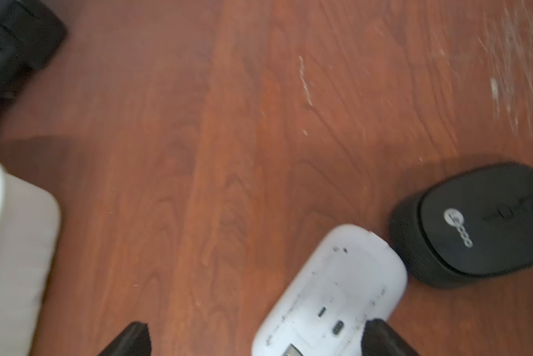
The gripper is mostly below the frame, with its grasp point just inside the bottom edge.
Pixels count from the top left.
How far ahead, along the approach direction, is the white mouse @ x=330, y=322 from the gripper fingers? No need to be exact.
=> about 5 centimeters
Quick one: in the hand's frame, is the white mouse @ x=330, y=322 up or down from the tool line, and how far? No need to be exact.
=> down 5 centimeters
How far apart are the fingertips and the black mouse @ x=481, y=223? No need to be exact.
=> about 15 centimeters
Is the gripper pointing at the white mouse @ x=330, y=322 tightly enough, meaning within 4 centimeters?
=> no
